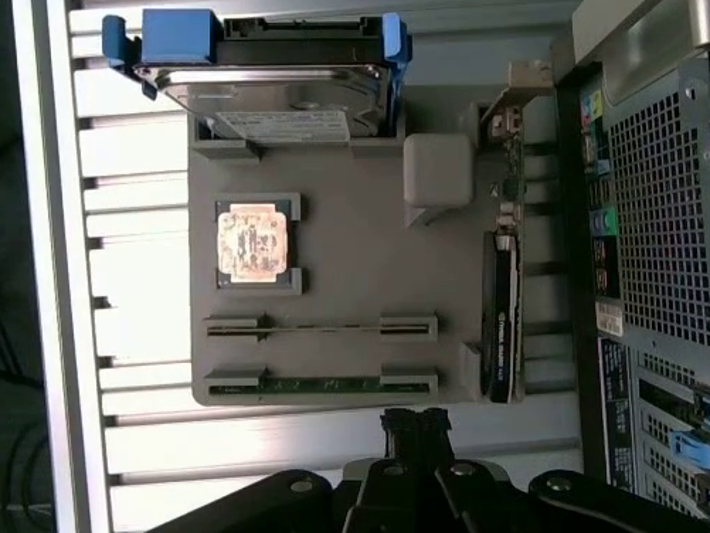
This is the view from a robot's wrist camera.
deeper object, the point at x=41, y=182 vs the point at x=612, y=177: point at x=41, y=182
larger camera distance the point at x=624, y=54 or the point at x=465, y=336: point at x=465, y=336
camera-to-point at x=233, y=311 distance (centimeters): 36.3
lens-to-point at x=155, y=348 distance (centimeters): 37.6
depth to the point at x=638, y=382 (centimeters): 33.5
the point at x=233, y=311 / the point at x=624, y=54 distance (centimeters): 27.1
